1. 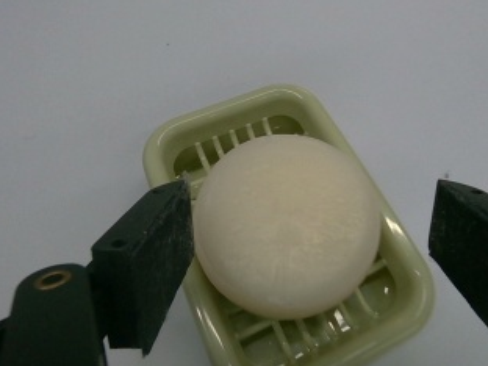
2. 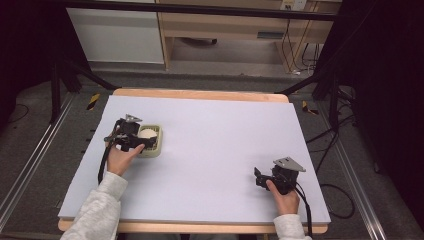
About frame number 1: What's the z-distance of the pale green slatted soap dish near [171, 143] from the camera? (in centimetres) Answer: 15.4 cm
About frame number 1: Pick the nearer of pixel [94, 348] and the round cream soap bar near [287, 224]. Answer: pixel [94, 348]
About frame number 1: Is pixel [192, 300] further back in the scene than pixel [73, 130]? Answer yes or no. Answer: no
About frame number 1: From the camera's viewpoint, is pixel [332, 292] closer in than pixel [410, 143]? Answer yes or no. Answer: yes
